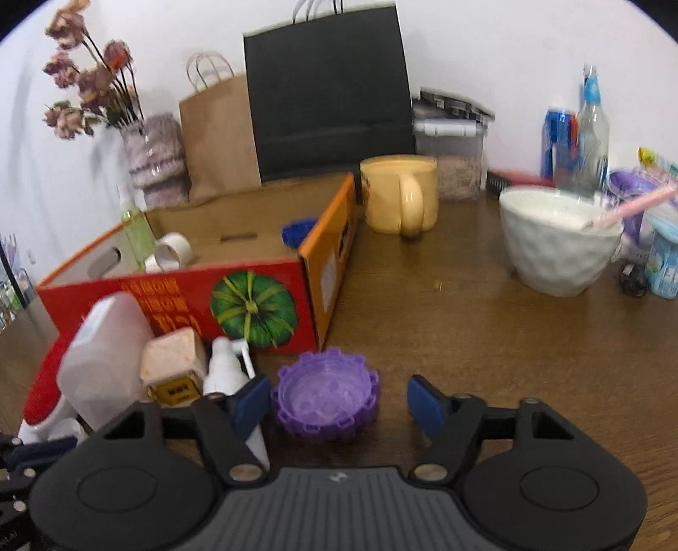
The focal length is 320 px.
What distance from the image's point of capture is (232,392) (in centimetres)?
15.0

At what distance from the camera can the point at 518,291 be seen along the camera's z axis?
0.237m

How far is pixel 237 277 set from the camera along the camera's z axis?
0.582 feet

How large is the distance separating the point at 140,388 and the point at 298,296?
10.9 cm

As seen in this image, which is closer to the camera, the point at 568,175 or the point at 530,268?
the point at 530,268

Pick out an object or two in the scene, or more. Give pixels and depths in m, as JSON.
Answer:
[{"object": "purple lid", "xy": [326, 401], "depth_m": 0.148}]

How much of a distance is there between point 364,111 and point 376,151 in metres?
0.064

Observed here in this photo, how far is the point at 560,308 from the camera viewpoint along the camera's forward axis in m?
0.211

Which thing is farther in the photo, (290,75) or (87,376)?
(290,75)

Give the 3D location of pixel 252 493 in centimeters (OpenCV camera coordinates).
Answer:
(-1.6, 3.4, 4.9)

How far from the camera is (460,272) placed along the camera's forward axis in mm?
272

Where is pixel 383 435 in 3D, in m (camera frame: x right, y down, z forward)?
(0.022, 0.066, 0.151)

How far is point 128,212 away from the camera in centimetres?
33.9

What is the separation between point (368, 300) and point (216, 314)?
11.8 centimetres

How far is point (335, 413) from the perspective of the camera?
0.463 ft

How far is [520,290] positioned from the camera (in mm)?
238

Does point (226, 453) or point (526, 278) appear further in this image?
point (526, 278)

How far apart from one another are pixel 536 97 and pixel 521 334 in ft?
1.610
